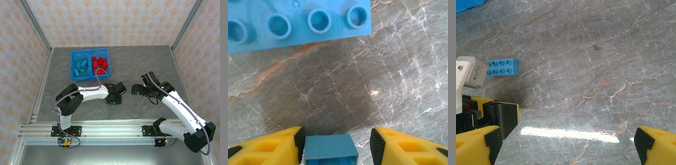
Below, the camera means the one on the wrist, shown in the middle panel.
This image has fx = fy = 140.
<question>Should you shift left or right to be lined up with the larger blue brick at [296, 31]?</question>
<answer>left</answer>
